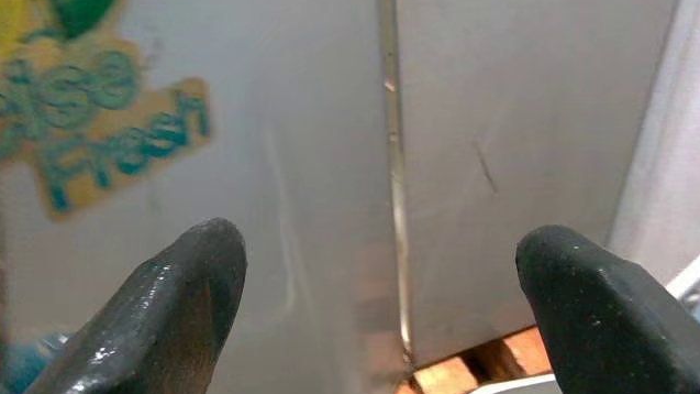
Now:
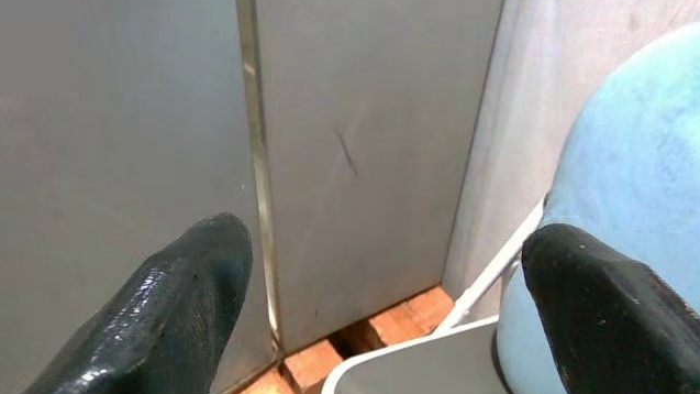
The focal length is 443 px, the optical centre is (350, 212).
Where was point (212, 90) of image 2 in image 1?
[353, 113]
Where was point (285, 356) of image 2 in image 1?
[415, 369]
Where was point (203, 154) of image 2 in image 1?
[344, 173]
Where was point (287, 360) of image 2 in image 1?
[417, 373]
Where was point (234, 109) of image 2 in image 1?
[374, 129]
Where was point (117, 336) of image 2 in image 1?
on the gripper
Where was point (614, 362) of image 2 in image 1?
on the gripper
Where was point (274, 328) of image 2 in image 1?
[405, 342]
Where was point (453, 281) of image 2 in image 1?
hidden
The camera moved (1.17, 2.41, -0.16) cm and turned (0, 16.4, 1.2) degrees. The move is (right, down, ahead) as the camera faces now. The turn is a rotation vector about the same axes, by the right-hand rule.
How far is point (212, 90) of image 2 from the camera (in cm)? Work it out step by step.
Same point in image 1: (353, 113)
Lens distortion: small
Without the rotation = (353, 113) rotated by (0, -16.4, -1.2) degrees = (221, 110)
Disparity in y = 110 − 90 = 20 px
Pixels from centre = 110 − 212 = -102 px
Depth = (focal length × move down − pixels from centre × move ahead) ÷ disparity = (443 × 2.41 − (-102) × (-0.16)) ÷ 20 = (1067.63 − 16.32) ÷ 20 = 1051.31 ÷ 20 = 52.6 cm
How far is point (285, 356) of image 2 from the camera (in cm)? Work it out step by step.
Same point in image 1: (415, 369)
Lens distortion: small
Without the rotation = (415, 369) rotated by (0, -16.4, -1.2) degrees = (291, 369)
Disparity in y = 369 − 356 = 13 px
Pixels from centre = 369 − 212 = 157 px
Depth = (focal length × move down − pixels from centre × move ahead) ÷ disparity = (443 × 2.41 − 157 × (-0.16)) ÷ 13 = (1067.63 − (-25.12)) ÷ 13 = 1092.75 ÷ 13 = 84.1 cm
